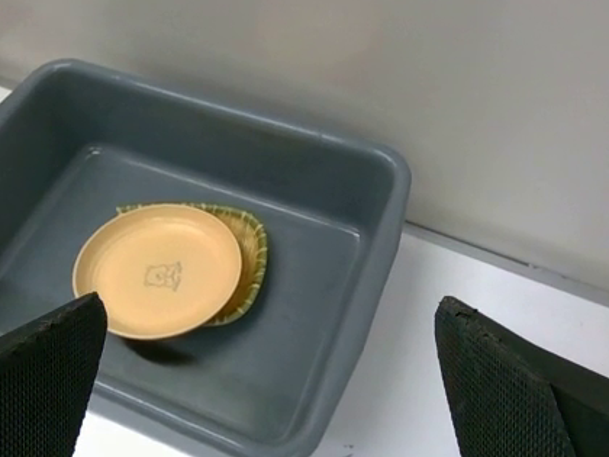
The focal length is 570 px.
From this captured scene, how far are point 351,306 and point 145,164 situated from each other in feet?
1.364

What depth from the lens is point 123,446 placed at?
0.629 metres

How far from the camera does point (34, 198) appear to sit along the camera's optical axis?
2.539ft

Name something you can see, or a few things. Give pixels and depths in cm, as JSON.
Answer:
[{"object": "tray", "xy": [254, 244], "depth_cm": 71.5}, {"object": "bin", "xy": [235, 129], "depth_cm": 69.9}]

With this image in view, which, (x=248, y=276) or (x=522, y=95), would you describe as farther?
(x=248, y=276)

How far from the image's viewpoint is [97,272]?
0.685m

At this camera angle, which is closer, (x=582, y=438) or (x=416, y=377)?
(x=582, y=438)

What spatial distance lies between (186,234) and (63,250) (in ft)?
0.584

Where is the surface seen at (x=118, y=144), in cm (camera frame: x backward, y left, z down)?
(-82.0, 27.1, -12.2)

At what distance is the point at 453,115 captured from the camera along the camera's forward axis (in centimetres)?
61.1

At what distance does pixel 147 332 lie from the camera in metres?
0.627

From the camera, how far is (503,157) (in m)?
0.631

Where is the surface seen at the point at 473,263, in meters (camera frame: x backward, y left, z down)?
(-0.749, -0.220, 0.046)

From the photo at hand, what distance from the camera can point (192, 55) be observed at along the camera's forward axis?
70.6cm

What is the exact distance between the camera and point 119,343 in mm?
683

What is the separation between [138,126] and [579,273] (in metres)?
0.610

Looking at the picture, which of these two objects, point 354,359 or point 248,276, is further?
point 248,276

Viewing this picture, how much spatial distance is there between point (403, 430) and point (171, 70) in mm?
530
